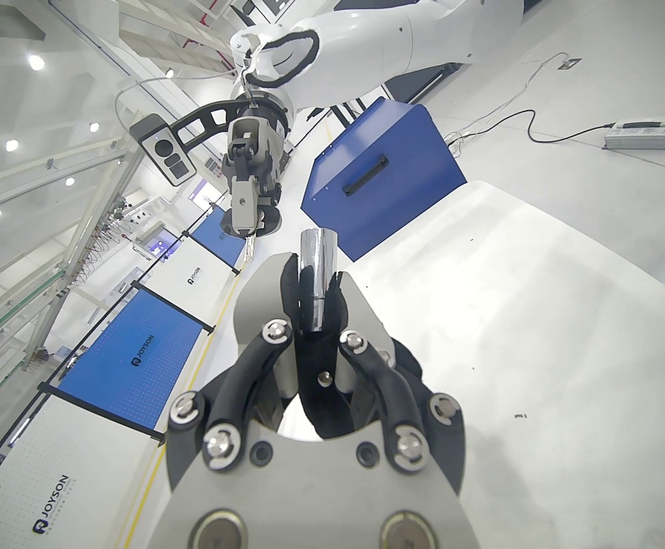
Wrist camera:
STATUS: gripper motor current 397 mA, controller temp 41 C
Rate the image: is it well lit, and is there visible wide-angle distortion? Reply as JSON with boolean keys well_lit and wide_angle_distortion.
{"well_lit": true, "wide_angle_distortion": true}
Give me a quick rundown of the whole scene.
A gripper in the foreground is holding a shiny metal cylinder over a white surface. Across from it is a white robot arm with its own gripper, next to a blue box with a black handle. Behind them is a bright indoor facility with blue and white partition panels.
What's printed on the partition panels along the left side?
They have a JOYSON logo printed in dark lettering.
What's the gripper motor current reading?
397 mA
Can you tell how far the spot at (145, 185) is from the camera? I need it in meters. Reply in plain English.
Its depth is about 5.77 meters.
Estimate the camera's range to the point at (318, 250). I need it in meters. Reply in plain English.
About 0.13 meters.
